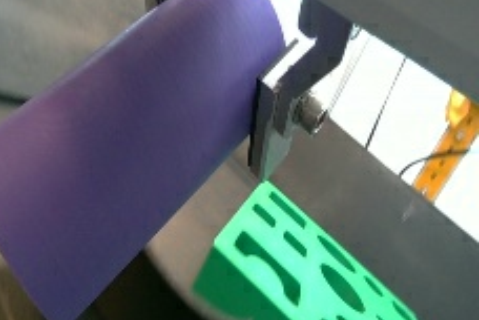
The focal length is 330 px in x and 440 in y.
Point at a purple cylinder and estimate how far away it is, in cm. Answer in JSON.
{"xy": [78, 180], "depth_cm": 9.0}
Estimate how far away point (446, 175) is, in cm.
51.8
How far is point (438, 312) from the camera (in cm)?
45.8
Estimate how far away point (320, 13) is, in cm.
9.6
